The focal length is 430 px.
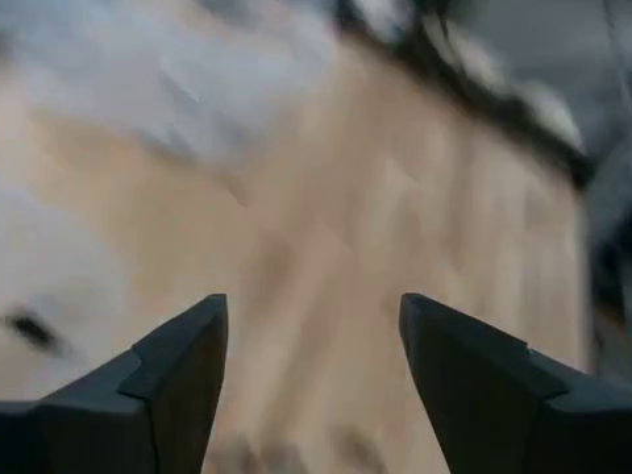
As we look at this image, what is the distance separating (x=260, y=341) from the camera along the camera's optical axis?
14.40 inches

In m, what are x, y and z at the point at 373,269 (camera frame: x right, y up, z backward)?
(0.059, -0.034, -0.457)

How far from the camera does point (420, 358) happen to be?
0.097 metres

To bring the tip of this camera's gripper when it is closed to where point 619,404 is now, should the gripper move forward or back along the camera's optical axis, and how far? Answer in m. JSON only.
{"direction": "back", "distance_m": 0.051}

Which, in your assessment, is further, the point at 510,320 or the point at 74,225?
the point at 510,320

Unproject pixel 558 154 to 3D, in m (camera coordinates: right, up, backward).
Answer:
(0.393, 0.134, -0.721)

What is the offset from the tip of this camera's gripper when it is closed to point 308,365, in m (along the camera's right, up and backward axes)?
(-0.008, -0.093, -0.265)

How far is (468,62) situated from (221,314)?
2.499 feet

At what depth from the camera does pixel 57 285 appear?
316 millimetres

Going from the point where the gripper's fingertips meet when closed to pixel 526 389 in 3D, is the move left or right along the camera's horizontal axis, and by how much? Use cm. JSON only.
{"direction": "right", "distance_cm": 2.9}

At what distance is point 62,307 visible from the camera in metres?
0.310

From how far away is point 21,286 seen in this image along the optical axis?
304mm

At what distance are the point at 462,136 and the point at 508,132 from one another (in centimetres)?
10.8

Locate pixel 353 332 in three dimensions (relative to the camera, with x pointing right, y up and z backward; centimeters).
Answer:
(3.5, -9.1, -41.0)

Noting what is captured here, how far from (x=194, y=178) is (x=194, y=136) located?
53 mm

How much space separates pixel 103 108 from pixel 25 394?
271 mm

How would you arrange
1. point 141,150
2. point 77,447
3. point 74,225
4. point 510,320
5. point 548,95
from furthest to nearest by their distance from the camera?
point 548,95 → point 510,320 → point 141,150 → point 74,225 → point 77,447

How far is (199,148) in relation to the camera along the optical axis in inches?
17.11

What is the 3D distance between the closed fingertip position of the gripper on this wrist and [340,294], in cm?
31.7

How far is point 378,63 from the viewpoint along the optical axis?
2.114 ft

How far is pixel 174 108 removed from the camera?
1.461ft

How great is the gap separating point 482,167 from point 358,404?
0.402 meters

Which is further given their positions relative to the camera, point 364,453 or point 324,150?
point 324,150

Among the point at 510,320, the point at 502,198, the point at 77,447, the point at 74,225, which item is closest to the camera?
the point at 77,447

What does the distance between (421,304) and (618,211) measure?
73.9cm

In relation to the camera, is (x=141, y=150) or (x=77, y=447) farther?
(x=141, y=150)

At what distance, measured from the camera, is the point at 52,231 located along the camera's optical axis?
333mm
